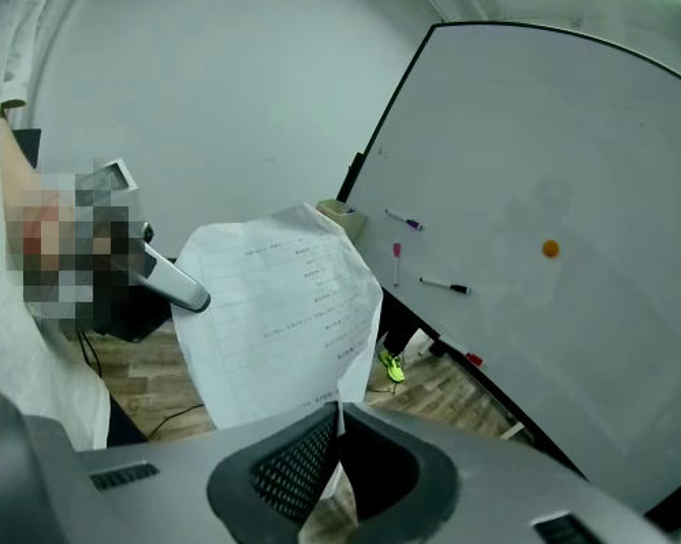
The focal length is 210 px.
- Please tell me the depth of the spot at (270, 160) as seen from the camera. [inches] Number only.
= 67.6
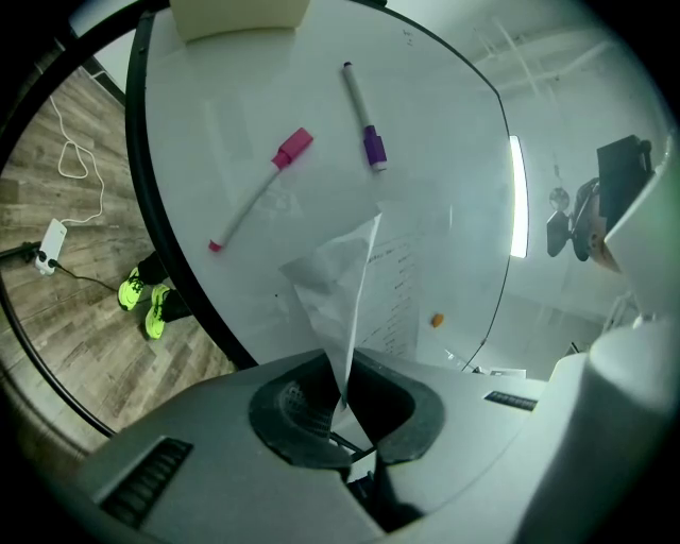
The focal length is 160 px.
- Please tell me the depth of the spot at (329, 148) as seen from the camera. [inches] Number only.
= 4.4
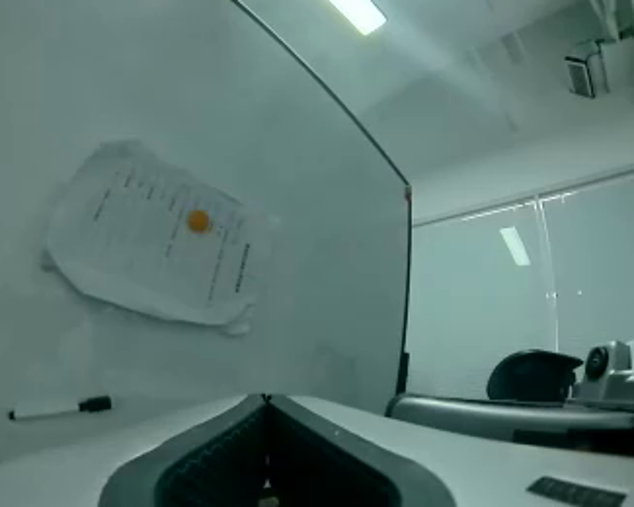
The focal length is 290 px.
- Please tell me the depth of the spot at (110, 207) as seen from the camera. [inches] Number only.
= 11.5
